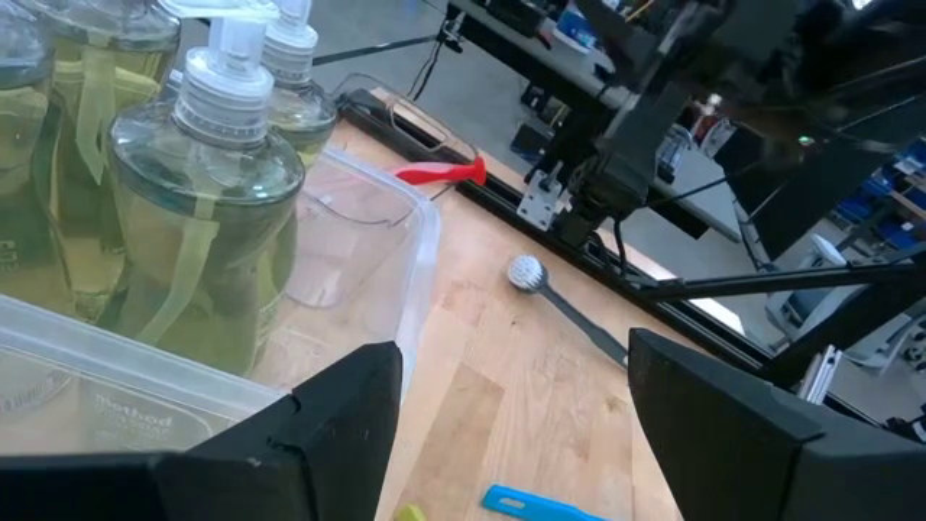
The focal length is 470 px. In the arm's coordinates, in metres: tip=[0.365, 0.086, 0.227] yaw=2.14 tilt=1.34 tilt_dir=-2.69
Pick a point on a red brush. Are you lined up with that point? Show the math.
Red brush: pixel (420, 172)
Going straight down, the gripper lands: below the picture
Offset right in the picture ≈ 0.002 m
Offset up in the picture ≈ 0.359 m
Picture right, in the arm's axes = (cos(yaw), sin(yaw)) = (cos(2.14), sin(2.14)) = (-0.539, 0.842)
Picture up, in the arm's axes = (-sin(yaw), cos(yaw)) = (-0.842, -0.539)
Move = offset right × picture right + offset up × picture up = 0.002 × (-0.539, 0.842) + 0.359 × (-0.842, -0.539) = (-0.303, -0.192) m
Goal = tip + move = (0.365, 0.086) + (-0.303, -0.192) = (0.062, -0.106) m
Distance to move = √((-0.303)² + (-0.192)²) = 0.359 m
Lined up (within 0.02 m)? 0.359 ≥ 0.02, so no
